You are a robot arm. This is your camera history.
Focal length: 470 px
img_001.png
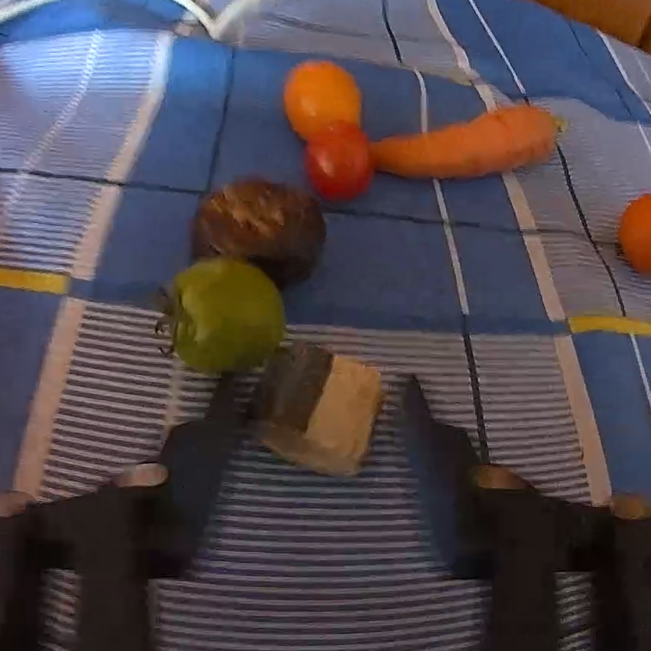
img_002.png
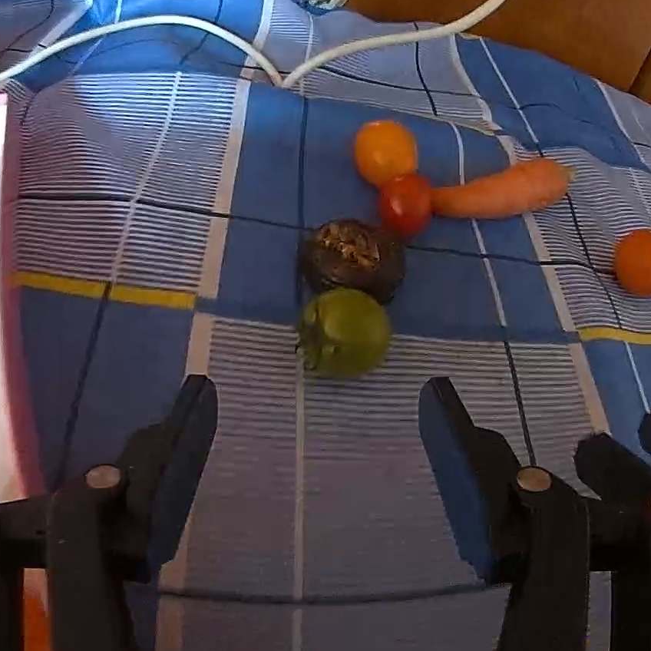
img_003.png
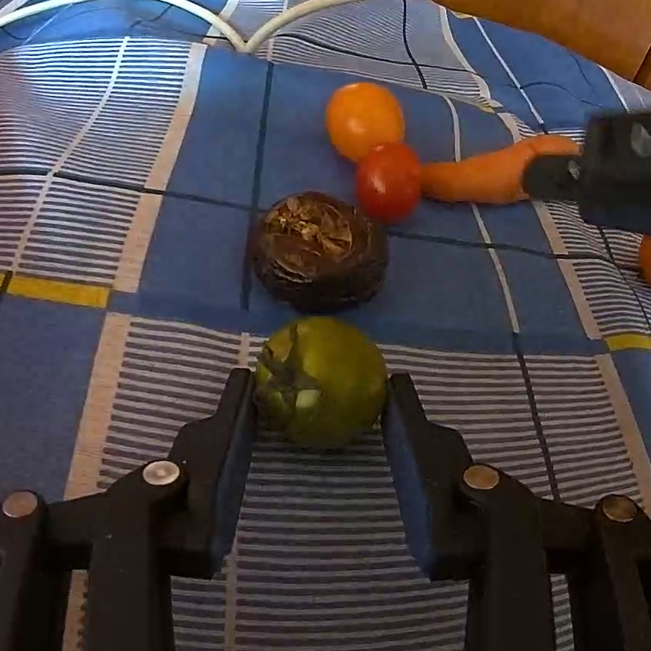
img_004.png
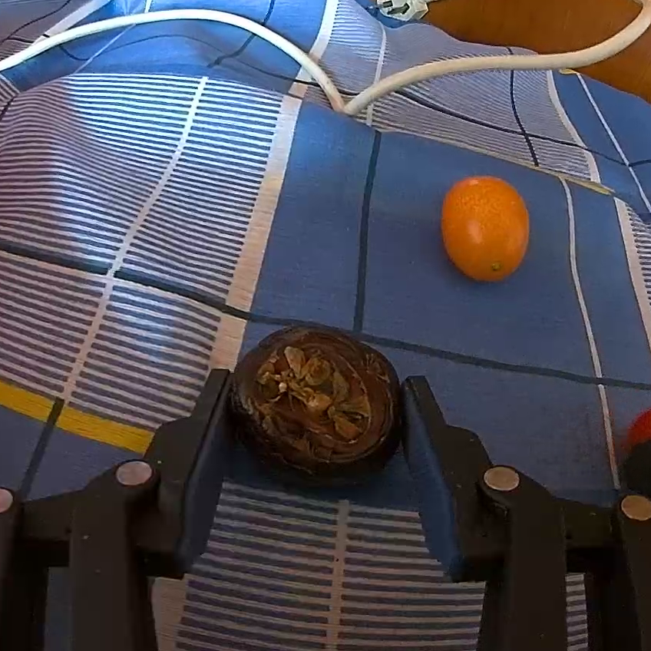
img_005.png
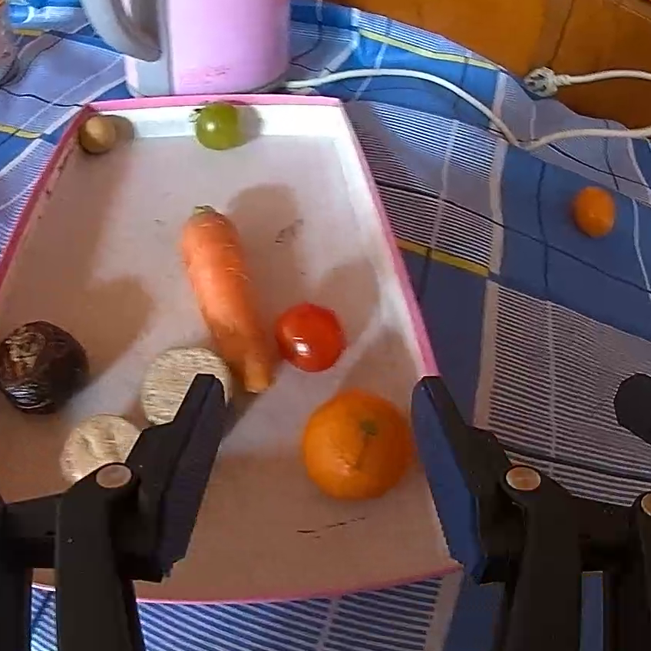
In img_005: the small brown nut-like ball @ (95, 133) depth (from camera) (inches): 11.1
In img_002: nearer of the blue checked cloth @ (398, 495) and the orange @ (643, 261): blue checked cloth
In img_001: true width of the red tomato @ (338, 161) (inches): 1.0
